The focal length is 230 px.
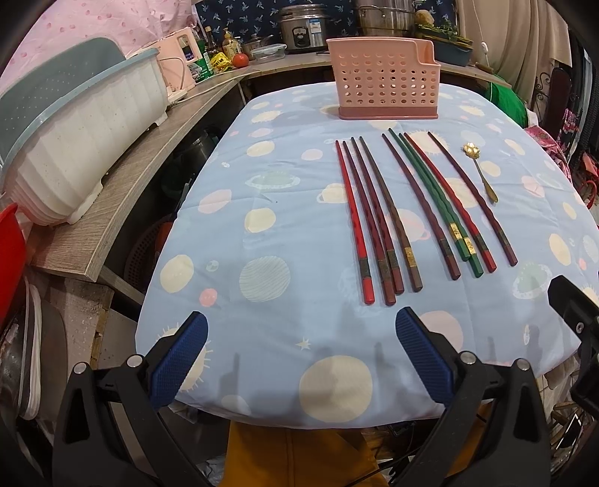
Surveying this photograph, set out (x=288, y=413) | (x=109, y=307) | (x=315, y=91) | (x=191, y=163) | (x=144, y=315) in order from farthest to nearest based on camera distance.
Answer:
(x=191, y=163) > (x=315, y=91) > (x=109, y=307) > (x=144, y=315) > (x=288, y=413)

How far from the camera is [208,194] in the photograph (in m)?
0.295

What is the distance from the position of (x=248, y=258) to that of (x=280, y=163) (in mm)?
151

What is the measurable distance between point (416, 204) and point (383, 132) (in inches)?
6.24

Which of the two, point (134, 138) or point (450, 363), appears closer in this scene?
point (450, 363)

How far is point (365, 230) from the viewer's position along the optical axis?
0.212 metres

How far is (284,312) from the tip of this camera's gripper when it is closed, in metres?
0.056

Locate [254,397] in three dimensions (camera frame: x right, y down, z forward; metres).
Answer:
(-0.035, 0.116, 0.143)

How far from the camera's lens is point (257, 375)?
153 millimetres

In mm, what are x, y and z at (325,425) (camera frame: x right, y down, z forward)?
(18, 129, 125)

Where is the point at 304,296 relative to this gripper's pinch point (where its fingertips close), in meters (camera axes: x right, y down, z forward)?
(0.004, 0.009, 0.055)

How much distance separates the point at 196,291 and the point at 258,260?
0.229 ft

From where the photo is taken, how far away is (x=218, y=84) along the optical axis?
48.8 centimetres

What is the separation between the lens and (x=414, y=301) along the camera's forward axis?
6.40 inches

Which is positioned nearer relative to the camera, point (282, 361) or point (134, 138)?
point (282, 361)

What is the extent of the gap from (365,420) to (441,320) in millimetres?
94

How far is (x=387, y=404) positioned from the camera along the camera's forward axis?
0.403 feet

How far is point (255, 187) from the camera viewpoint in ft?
0.920

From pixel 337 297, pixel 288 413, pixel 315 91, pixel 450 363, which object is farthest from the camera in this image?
pixel 315 91

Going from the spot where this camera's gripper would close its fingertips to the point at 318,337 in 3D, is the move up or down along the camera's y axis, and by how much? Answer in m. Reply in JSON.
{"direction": "down", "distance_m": 0.036}

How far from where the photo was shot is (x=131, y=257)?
1.733ft

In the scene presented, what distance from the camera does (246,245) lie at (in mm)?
228

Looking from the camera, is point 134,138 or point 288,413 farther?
point 134,138

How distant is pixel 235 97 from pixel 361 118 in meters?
0.563

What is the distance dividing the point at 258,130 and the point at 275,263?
293mm

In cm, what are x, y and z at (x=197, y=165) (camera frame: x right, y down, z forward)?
(-30.3, -23.1, 60.6)

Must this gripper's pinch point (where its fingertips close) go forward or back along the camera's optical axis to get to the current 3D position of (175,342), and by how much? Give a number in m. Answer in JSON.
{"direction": "back", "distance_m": 0.051}
